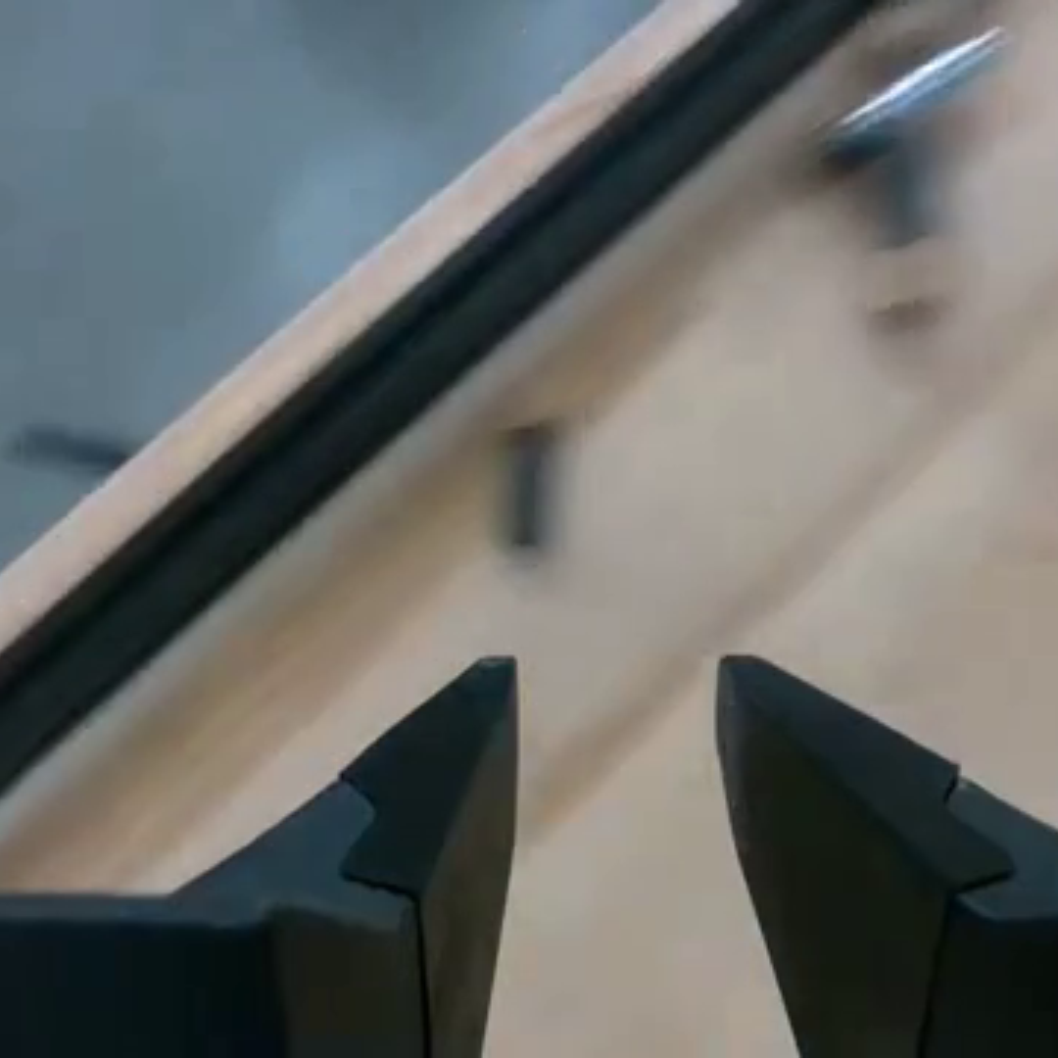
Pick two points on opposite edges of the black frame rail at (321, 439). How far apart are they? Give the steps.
Physical size ~ 2.4 cm
Endpoints: (287, 400), (351, 473)
Size in the image = sqrt((351 - 287)**2 + (473 - 400)**2) = 97 px
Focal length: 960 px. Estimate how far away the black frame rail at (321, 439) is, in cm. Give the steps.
Depth = focal length * physical size / size in the image = 960 * 2.4 / 97 = 23.8 cm
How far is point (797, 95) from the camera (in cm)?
26.2
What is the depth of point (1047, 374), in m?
0.242
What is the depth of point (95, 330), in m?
1.224
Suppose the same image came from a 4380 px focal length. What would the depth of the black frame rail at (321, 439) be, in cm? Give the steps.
Depth = focal length * physical size / size in the image = 4380 * 2.4 / 97 = 108.4 cm
